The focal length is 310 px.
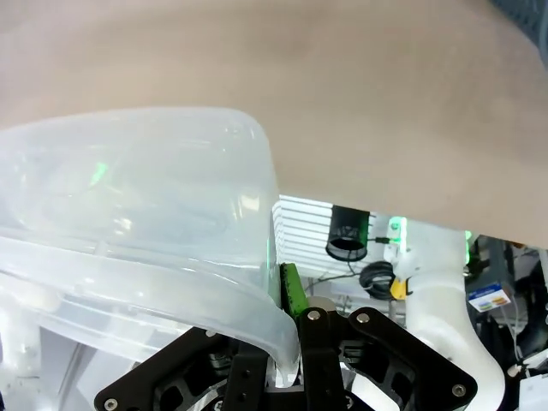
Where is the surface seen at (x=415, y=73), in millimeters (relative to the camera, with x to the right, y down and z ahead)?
(131, -128, 248)

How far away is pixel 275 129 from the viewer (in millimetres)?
341

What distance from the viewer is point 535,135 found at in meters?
0.247

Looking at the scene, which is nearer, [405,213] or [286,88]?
[286,88]

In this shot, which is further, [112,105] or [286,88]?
[112,105]

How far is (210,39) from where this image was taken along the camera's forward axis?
10.57 inches

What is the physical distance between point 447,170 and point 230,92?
0.261 meters

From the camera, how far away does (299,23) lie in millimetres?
240

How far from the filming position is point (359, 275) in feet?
2.642

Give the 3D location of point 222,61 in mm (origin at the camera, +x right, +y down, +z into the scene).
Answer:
(-52, -152, 286)

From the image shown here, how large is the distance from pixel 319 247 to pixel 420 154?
18.57 inches

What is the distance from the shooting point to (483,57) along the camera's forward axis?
8.34 inches

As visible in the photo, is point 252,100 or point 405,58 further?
point 252,100

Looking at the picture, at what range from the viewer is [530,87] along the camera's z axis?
212mm

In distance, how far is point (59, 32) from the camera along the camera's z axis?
0.274 meters

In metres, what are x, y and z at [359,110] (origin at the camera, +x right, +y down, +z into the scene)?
(0.086, -0.103, 0.296)

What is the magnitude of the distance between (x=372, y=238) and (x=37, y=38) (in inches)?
26.91

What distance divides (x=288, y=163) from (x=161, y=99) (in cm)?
17.3

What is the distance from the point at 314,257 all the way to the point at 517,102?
627 millimetres

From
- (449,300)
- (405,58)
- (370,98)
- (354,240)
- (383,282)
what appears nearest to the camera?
(405,58)

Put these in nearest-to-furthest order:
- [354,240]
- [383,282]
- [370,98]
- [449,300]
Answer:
[370,98] < [449,300] < [354,240] < [383,282]

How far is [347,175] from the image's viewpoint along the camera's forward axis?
368 millimetres

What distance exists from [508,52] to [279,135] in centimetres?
26.2
